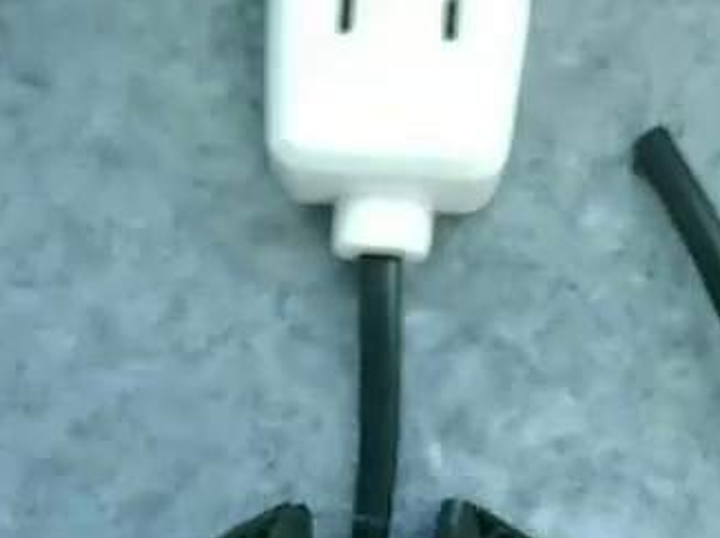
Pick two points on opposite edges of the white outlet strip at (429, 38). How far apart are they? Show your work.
Physical span ≈ 3.4 cm
Edge pixels: (266, 25), (525, 46)
Apparent span = sqrt((525 - 266)^2 + (46 - 25)^2) = 260 px
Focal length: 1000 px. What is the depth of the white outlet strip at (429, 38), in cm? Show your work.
Depth = focal length * physical span / apparent span = 1000 * 3.4 / 260 = 13.1 cm
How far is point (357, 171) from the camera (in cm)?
12.8
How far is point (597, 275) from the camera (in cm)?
13.6
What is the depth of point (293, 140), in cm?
12.7
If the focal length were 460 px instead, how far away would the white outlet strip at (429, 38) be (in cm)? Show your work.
Depth = focal length * physical span / apparent span = 460 * 3.4 / 260 = 6.0 cm
